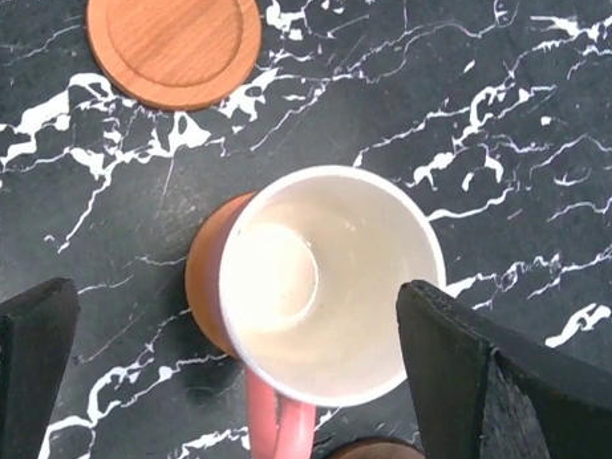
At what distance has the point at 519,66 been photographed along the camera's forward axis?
0.358m

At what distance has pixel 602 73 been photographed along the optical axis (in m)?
0.376

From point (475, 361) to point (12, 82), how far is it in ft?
0.857

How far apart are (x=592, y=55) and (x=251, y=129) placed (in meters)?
0.229

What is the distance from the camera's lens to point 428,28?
1.121 feet

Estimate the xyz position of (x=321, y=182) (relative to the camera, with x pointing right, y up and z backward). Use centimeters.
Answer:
(0.5, 1.7, -20.5)

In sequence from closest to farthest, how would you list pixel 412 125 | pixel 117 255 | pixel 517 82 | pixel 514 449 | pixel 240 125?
pixel 514 449 → pixel 117 255 → pixel 240 125 → pixel 412 125 → pixel 517 82

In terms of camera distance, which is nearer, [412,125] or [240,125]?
[240,125]

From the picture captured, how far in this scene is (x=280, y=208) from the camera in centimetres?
24.3

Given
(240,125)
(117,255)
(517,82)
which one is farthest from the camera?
(517,82)

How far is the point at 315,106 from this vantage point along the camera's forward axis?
0.317 meters

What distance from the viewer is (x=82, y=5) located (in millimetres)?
284

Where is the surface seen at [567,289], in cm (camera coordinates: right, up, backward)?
(15.6, -3.6, -35.7)

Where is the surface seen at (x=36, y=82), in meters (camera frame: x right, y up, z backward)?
(-0.134, 0.073, -0.275)

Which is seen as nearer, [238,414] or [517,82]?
[238,414]

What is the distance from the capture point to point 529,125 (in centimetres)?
35.7

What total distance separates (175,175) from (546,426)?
24.3 cm

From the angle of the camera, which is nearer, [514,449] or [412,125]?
[514,449]

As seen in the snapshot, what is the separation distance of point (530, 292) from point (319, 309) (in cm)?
13.9

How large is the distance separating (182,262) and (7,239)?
0.278 ft

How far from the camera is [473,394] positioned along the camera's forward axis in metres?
0.101

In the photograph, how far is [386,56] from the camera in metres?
0.332

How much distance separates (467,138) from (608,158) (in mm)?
99
